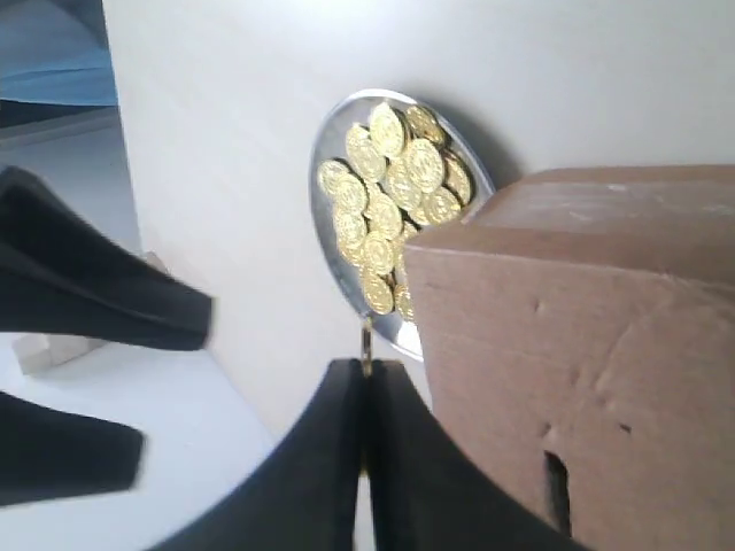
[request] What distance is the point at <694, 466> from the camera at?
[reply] About 0.167 m from the camera.
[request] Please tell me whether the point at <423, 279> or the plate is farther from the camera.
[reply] The plate is deeper.
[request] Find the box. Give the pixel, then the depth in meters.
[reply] <597, 333>, 0.176 m
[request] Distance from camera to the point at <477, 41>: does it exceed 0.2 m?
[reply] yes
